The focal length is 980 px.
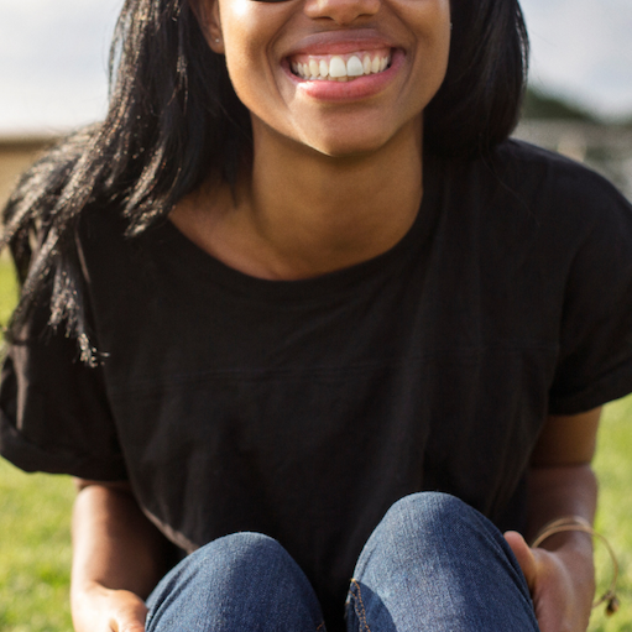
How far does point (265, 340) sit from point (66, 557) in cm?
218

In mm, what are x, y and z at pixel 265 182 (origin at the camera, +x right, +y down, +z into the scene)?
(-92, -241, 1761)

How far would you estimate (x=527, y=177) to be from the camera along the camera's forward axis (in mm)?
1793

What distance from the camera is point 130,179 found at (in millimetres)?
1769

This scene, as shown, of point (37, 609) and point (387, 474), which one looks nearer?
point (387, 474)

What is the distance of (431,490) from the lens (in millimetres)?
1726

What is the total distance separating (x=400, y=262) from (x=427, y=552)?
560 mm

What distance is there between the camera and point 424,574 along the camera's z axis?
4.28 feet

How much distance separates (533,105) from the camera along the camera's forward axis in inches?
1913

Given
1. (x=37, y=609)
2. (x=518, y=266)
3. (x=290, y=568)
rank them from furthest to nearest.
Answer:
1. (x=37, y=609)
2. (x=518, y=266)
3. (x=290, y=568)

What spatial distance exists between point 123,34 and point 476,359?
2.90 feet

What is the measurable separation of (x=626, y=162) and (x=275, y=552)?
16.1 meters

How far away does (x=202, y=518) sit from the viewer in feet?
5.64

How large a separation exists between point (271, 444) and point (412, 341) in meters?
0.30

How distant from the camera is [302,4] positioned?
5.13 feet

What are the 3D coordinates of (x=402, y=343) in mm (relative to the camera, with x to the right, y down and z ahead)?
(148, 46, 1679)

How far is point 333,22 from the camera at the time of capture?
1558 millimetres

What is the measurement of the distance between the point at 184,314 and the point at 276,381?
0.67 ft

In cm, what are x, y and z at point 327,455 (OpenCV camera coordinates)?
(2, 24, 167)

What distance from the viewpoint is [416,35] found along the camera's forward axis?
1.59 metres

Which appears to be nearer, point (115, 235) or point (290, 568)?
point (290, 568)

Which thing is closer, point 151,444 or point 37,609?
point 151,444

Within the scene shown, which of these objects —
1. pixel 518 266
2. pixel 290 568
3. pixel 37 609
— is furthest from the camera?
pixel 37 609
